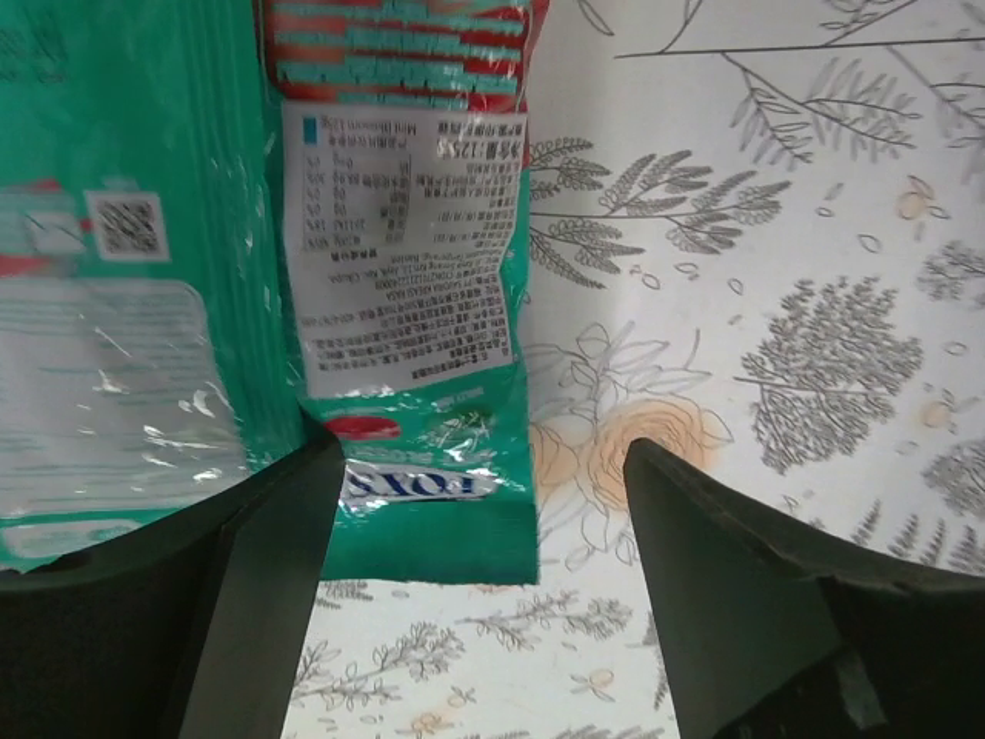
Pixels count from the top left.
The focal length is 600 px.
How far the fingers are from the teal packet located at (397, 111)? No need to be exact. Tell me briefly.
I'd put it at 80 mm.
